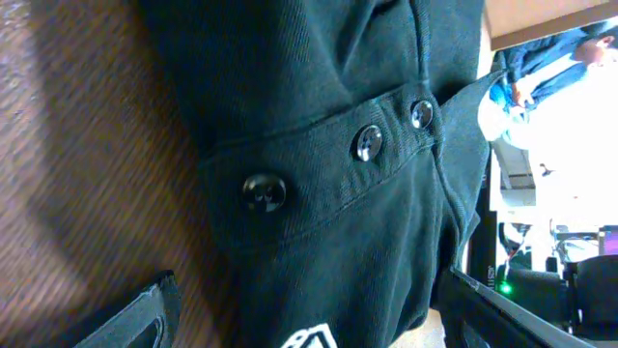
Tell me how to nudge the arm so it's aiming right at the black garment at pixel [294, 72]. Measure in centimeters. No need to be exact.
Left by 0cm / up by 6cm.
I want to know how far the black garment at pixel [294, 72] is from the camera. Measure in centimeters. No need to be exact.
Approx. 8cm.
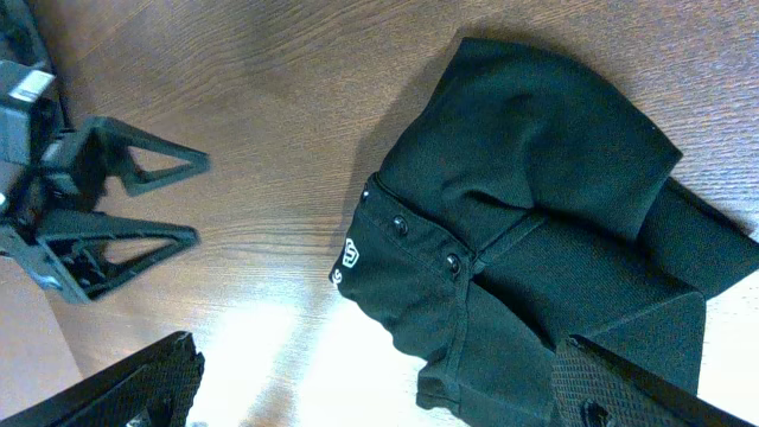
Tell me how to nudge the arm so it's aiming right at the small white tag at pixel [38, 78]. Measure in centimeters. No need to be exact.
Left by 18cm / up by 5cm.
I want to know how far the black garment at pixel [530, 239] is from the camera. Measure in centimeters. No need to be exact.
Approx. 20cm.
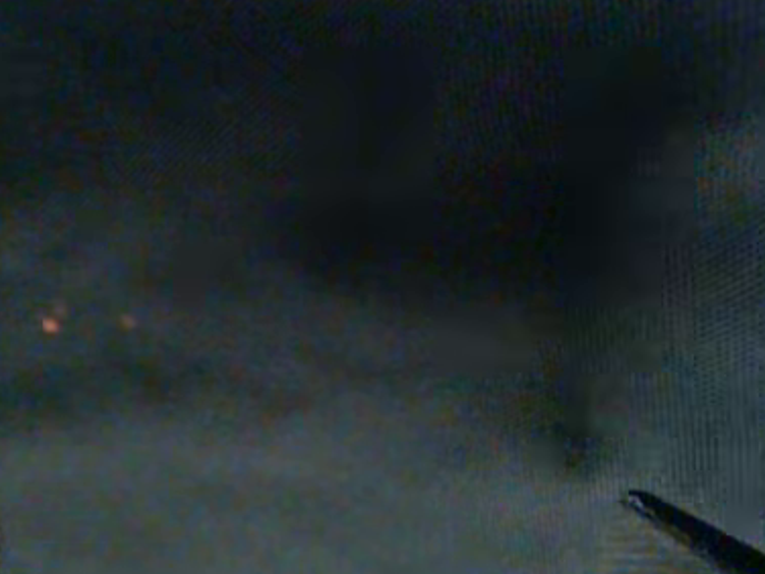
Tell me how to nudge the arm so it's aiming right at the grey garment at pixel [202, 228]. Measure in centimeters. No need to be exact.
Left by 2cm / up by 3cm.
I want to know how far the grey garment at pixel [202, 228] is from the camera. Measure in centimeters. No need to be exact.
Approx. 12cm.
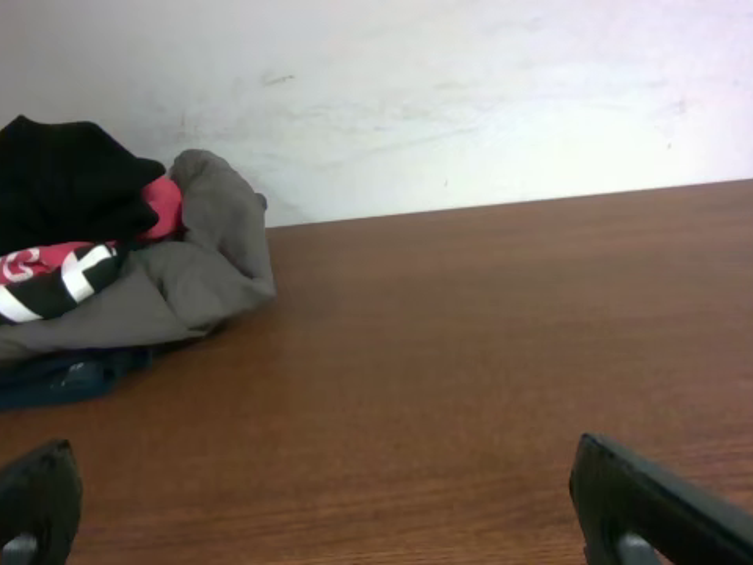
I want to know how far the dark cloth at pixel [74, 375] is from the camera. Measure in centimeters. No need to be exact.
Approx. 38cm.
